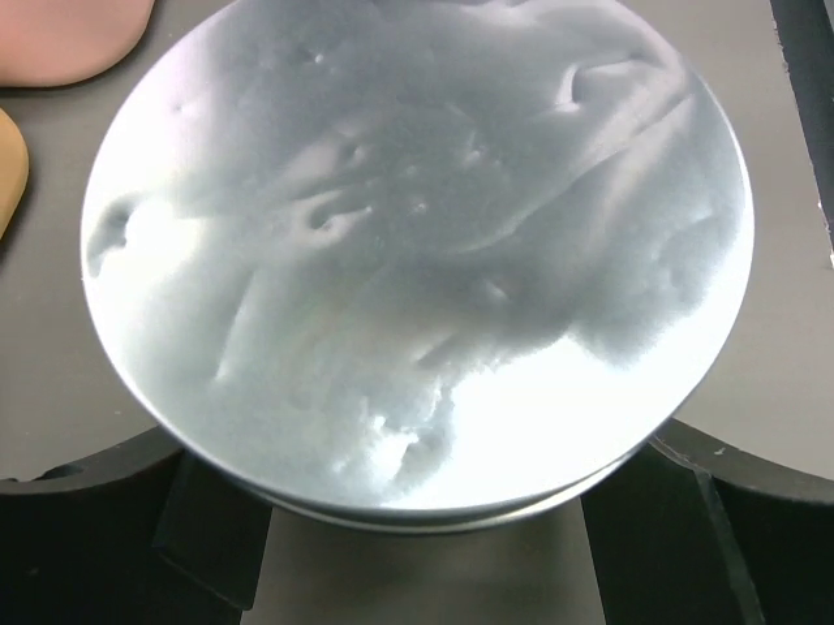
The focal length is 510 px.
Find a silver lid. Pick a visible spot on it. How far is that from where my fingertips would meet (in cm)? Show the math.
Where the fingertips would meet: at (426, 379), depth ~ 14.9 cm
Silver lid: at (415, 253), depth ~ 6.3 cm
Forward = object depth - fingertip depth = 6.3 - 14.9 = -8.6 cm
Right of the fingertips ~ -0.2 cm
Down from the fingertips ~ -2.7 cm
Total distance = sqrt(forward**2 + right**2 + down**2) = sqrt((-8.6)**2 + (-0.2)**2 + (-2.7)**2) = 9.0 cm
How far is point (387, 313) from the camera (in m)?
0.06
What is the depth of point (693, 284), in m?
0.06
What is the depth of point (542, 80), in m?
0.07
